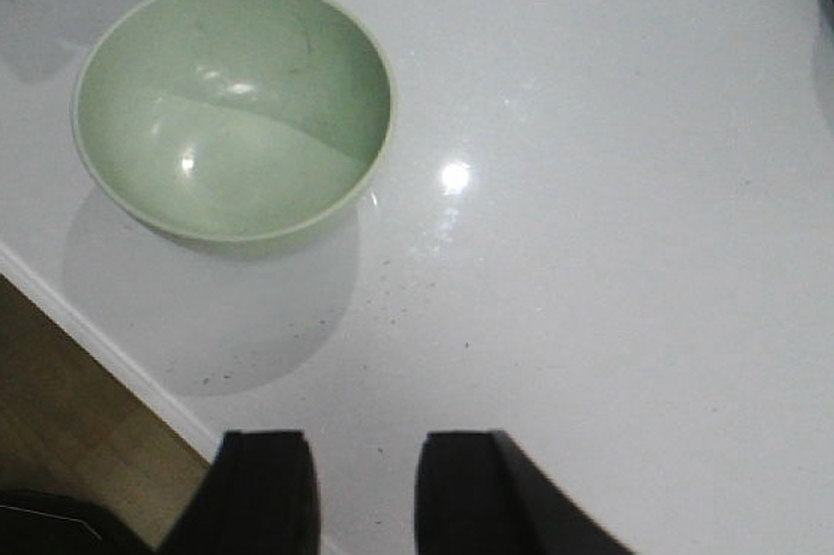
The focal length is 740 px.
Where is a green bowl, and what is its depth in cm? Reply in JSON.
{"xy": [231, 102], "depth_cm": 36.7}
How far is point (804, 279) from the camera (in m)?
0.355
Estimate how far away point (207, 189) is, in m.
0.349
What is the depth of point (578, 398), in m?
0.327
